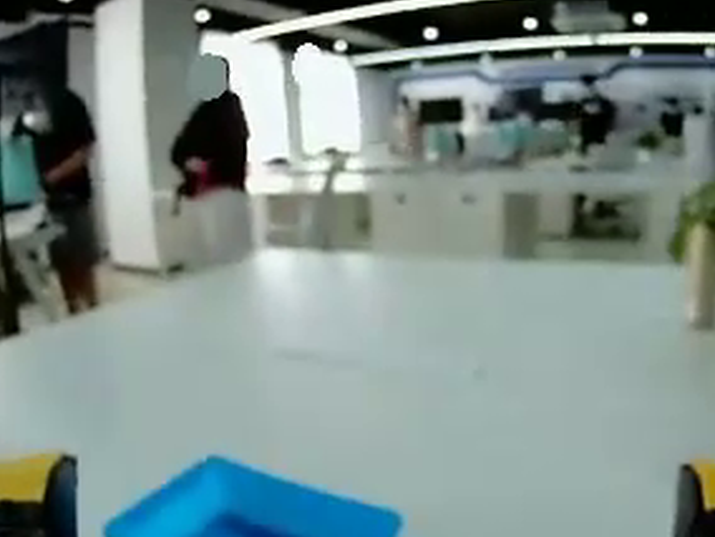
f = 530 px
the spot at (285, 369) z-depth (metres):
0.693
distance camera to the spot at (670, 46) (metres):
4.217
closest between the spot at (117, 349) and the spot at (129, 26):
spot at (117, 349)
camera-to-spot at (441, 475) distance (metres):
0.442
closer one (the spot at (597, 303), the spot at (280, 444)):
spot at (280, 444)
